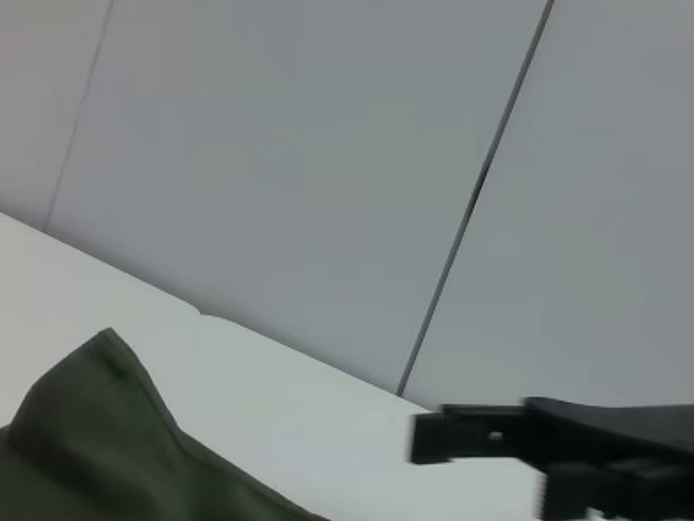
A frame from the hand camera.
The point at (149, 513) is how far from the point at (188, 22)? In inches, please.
23.0 inches
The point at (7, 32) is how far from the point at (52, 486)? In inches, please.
25.8 inches
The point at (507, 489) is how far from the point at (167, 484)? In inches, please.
12.4 inches
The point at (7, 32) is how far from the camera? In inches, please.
40.4 inches
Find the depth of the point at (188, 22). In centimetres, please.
96.0 centimetres
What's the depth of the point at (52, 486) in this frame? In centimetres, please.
48.6 centimetres
